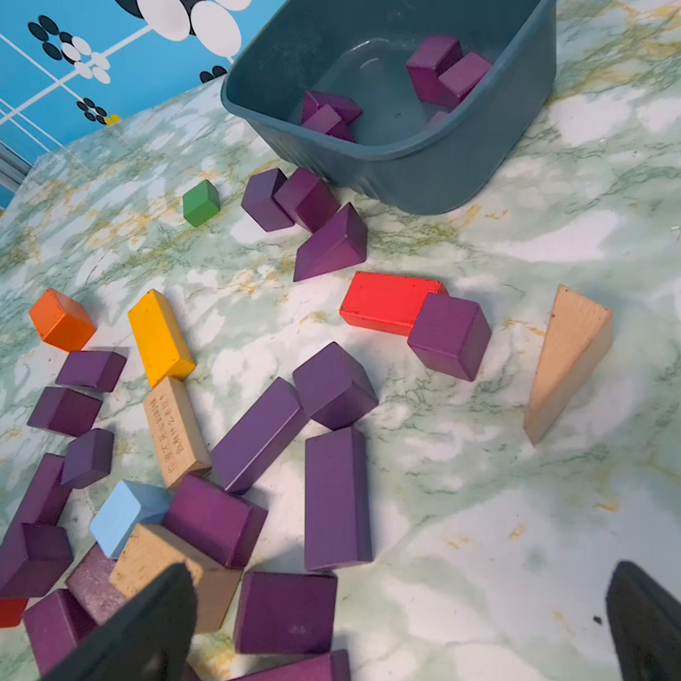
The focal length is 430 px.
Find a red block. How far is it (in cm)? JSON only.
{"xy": [384, 300], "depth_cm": 24.7}
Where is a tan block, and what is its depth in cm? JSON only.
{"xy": [181, 445], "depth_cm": 26.1}
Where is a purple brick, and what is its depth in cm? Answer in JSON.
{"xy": [273, 419], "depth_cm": 24.3}
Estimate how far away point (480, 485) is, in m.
0.197
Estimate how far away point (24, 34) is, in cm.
51.1
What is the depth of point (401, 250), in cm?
27.9
